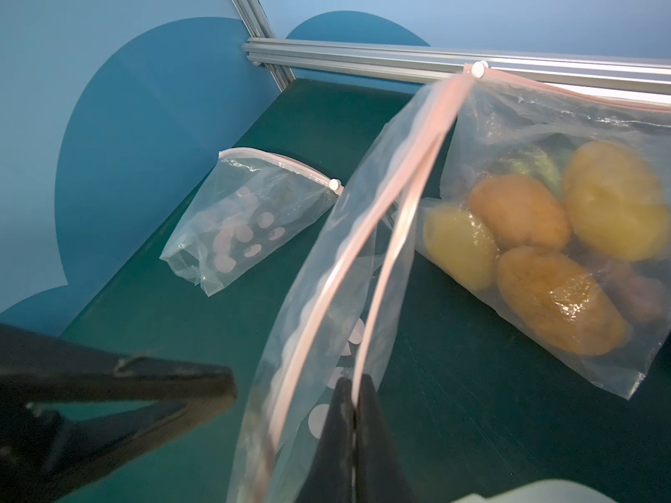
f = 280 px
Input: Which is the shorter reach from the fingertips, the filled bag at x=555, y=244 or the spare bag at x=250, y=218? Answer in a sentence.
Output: Given the filled bag at x=555, y=244 and the spare bag at x=250, y=218, the closer one to the gripper is the filled bag.
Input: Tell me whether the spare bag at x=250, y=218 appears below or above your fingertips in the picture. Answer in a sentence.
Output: In the picture, the spare bag at x=250, y=218 is above the fingertips.
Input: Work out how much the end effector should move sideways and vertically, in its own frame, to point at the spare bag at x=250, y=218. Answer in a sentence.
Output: Aligning the claw with the spare bag at x=250, y=218 in the tool frame takes 13.9 cm left and 6.3 cm down.
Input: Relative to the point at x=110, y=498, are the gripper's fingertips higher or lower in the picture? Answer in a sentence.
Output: In the picture, the gripper's fingertips appear higher than the point at x=110, y=498.
